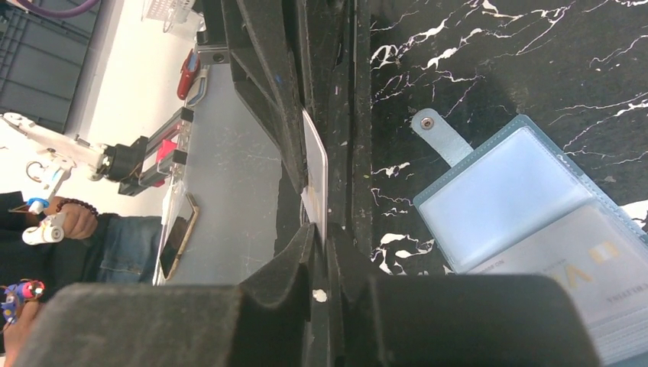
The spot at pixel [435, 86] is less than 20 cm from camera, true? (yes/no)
no
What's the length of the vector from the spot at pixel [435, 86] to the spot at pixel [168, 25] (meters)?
0.803
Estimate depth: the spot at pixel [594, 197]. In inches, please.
7.4
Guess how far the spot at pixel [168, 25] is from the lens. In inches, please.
33.1
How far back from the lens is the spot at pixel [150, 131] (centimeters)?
213.9
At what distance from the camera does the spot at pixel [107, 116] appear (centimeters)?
199.2
